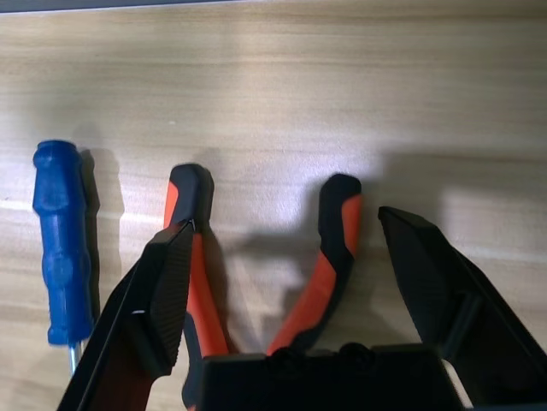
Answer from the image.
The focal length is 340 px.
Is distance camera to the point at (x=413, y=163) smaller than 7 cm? nope
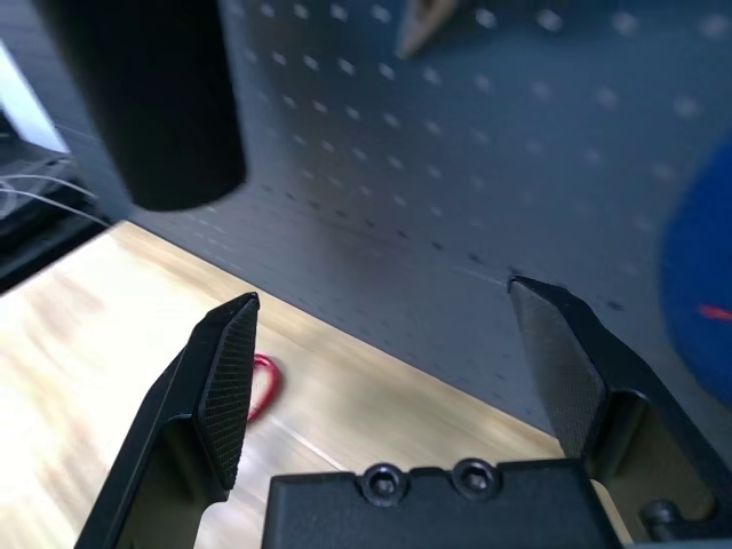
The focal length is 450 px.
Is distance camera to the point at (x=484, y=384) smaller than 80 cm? yep
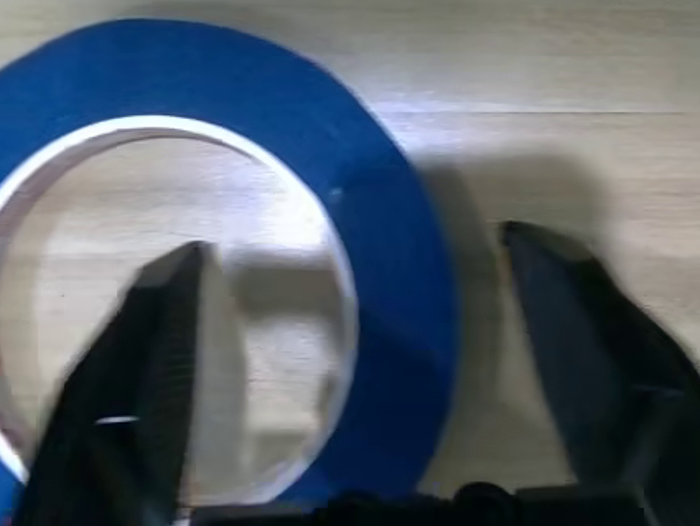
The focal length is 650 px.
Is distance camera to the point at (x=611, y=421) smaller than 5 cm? nope
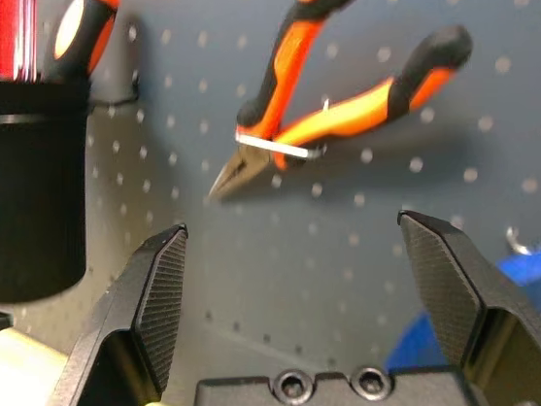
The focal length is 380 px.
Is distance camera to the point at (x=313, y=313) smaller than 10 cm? nope
